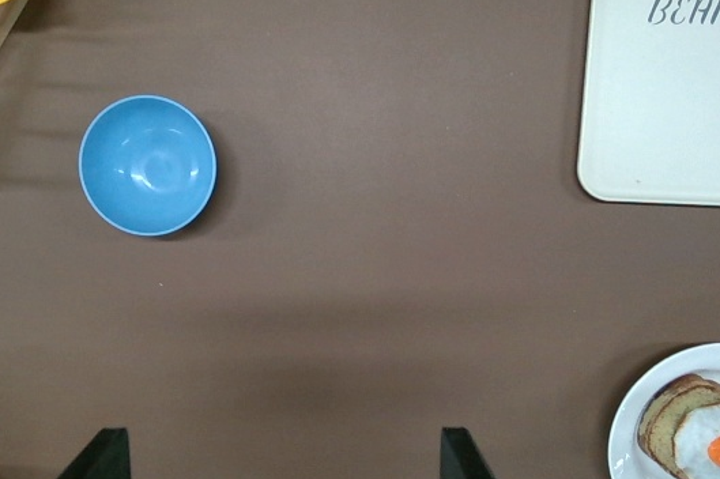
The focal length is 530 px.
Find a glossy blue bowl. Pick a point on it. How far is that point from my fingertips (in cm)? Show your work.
Where the fingertips would meet: at (286, 439), depth: about 16.4 cm
Glossy blue bowl: at (147, 155), depth: about 54.7 cm
Ahead = object depth - fingertip depth = 54.7 - 16.4 = 38.3 cm
Right of the fingertips: about -16.9 cm
Down from the fingertips: about -15.0 cm
Distance = sqrt(ahead^2 + right^2 + down^2) = sqrt(38.3^2 + (-16.9)^2 + (-15.0)^2) = 44.5 cm
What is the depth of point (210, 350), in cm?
57.0
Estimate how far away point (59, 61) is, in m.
0.55
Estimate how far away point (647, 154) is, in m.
0.53
